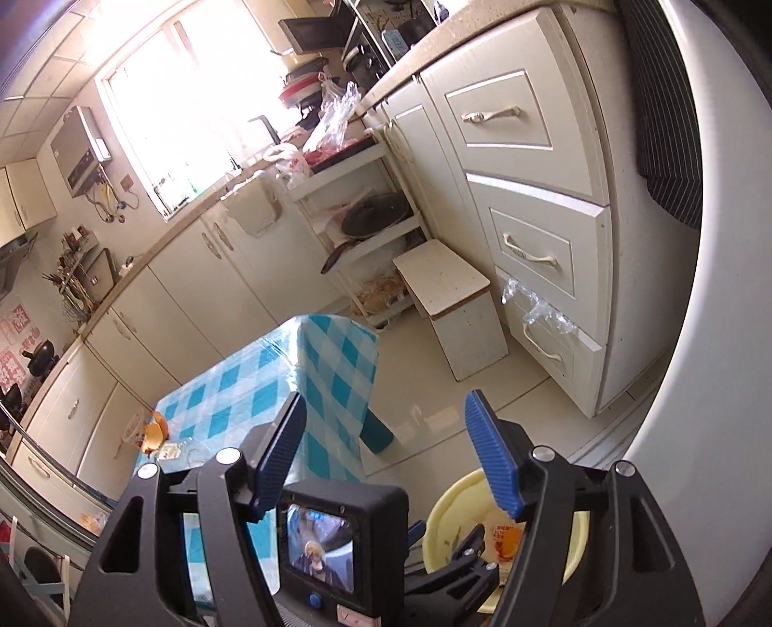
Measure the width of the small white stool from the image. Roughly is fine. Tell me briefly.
About 164mm, judging by the image.
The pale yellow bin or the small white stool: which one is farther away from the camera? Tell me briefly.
The small white stool.
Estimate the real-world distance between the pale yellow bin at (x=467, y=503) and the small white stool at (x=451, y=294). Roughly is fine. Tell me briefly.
~468mm
